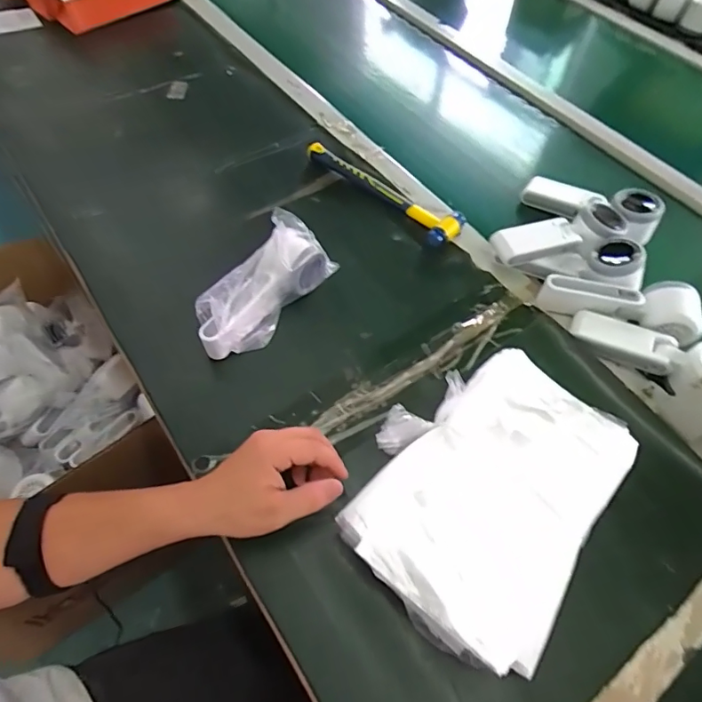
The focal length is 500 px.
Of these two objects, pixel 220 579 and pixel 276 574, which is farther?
pixel 220 579

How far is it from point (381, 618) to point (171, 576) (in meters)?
0.844

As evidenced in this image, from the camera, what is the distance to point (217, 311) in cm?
48.6

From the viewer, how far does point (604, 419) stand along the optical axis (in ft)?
1.451

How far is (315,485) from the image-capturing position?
1.320 feet

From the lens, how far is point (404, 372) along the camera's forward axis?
1.712 ft

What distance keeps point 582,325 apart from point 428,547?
0.311m

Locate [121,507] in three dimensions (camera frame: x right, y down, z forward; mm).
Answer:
(-190, 130, 411)

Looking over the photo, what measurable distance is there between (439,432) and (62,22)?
972 mm

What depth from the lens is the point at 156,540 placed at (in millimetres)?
408

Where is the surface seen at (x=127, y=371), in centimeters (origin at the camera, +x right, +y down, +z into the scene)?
(-31.8, 3.0, 70.9)

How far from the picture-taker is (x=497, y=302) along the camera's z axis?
0.586 m

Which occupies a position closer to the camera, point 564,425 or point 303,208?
point 564,425

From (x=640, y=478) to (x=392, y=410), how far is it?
0.235 m

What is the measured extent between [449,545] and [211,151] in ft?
2.604

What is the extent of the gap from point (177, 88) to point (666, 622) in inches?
36.29

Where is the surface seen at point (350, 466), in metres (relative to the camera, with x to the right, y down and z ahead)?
(0.000, 0.109, 0.470)

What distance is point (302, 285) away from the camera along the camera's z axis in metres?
0.557

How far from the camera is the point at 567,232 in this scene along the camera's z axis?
23.36 inches

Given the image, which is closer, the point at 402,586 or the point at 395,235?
the point at 402,586

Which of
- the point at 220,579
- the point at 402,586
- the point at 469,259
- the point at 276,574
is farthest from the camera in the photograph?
the point at 220,579

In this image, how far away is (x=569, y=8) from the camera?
1102 millimetres

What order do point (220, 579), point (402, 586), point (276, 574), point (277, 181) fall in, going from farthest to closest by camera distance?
point (220, 579)
point (277, 181)
point (276, 574)
point (402, 586)
